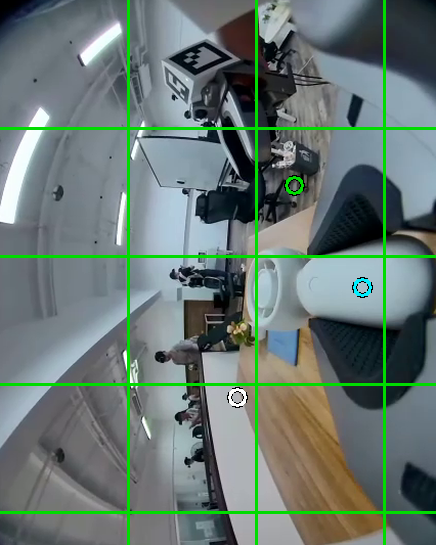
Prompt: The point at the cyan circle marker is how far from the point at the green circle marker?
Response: 2.1 m

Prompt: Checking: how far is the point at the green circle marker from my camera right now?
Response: 1.6 m

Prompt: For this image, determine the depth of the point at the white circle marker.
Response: 0.8 m

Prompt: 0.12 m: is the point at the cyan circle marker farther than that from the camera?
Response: no

